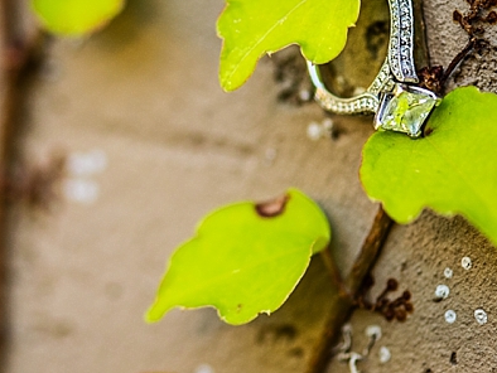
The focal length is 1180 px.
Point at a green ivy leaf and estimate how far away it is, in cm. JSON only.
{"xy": [244, 258], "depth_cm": 16.0}
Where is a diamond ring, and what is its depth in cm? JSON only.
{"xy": [392, 76], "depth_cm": 15.5}
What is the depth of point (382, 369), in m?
0.16
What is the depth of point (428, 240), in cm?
16.0
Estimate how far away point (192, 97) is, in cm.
18.6
